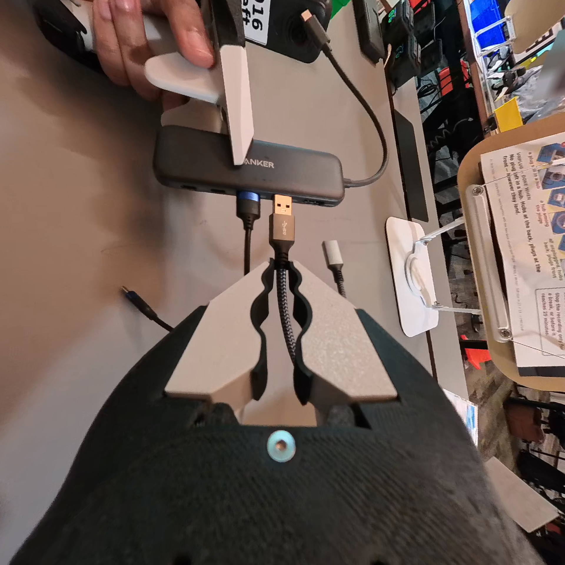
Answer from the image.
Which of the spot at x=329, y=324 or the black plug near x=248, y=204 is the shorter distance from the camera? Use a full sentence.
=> In the depth comparison of the spot at x=329, y=324 and the black plug near x=248, y=204, the closer one is the spot at x=329, y=324.
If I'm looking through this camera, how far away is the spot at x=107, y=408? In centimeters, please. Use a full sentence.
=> From the viewpoint of this photo, the spot at x=107, y=408 is 6.0 centimeters away.
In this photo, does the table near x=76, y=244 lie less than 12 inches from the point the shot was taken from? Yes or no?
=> Yes.
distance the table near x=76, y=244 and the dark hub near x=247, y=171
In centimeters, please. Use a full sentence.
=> The distance separating the table near x=76, y=244 and the dark hub near x=247, y=171 is roughly 13.1 centimeters.
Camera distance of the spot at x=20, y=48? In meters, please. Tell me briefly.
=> The depth of the spot at x=20, y=48 is 0.161 meters.
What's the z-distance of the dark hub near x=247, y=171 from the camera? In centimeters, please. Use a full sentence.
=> From the lens, the dark hub near x=247, y=171 is about 14.7 centimeters away.
